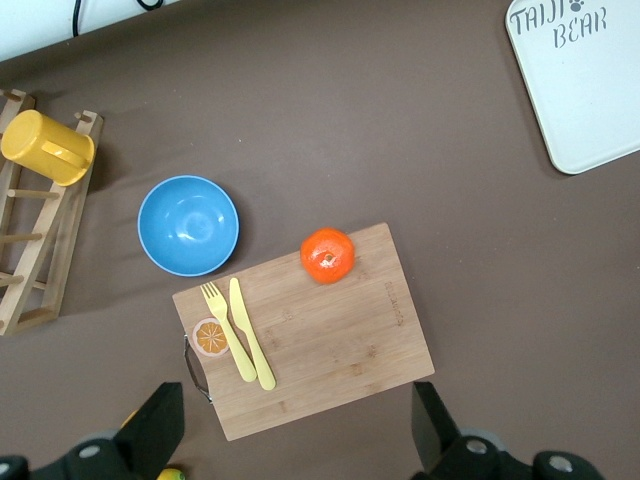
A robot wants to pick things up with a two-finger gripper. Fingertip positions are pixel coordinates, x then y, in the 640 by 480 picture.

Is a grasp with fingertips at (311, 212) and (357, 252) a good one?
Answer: No

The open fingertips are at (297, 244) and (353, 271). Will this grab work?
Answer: Yes

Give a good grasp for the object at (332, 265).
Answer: [[296, 264], [359, 244]]

